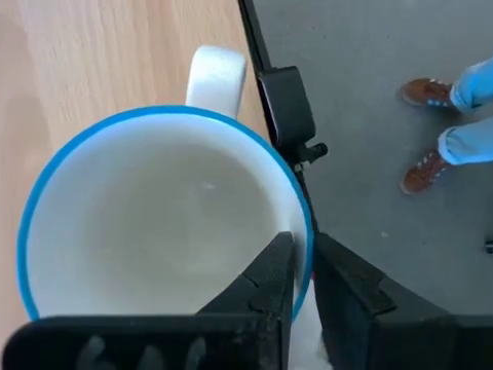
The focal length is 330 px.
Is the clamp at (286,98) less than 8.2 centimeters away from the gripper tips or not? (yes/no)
no

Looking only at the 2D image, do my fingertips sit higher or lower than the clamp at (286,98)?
lower

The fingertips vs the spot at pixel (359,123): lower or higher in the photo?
lower

